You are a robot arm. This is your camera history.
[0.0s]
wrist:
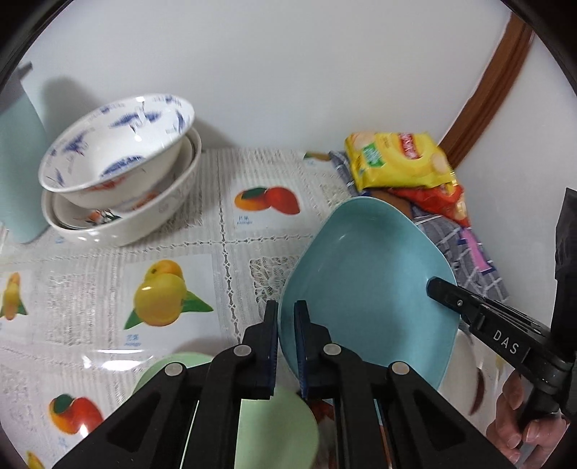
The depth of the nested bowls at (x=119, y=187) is 13 cm.
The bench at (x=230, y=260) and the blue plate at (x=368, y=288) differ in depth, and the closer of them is the blue plate.
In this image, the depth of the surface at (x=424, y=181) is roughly 28 cm.
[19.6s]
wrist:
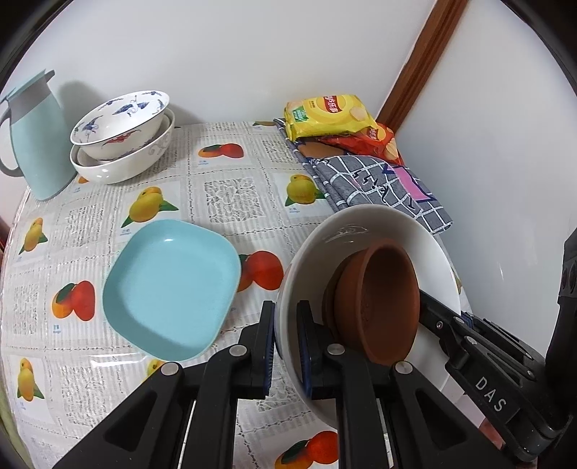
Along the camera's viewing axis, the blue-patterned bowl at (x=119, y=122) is 28 cm out.
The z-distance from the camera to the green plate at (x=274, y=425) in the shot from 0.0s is 14 cm.
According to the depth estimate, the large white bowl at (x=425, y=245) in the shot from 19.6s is 12 cm from the camera.
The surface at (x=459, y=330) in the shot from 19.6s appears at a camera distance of 9 cm.
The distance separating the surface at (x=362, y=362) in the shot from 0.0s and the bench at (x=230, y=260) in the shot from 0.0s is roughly 17 cm.
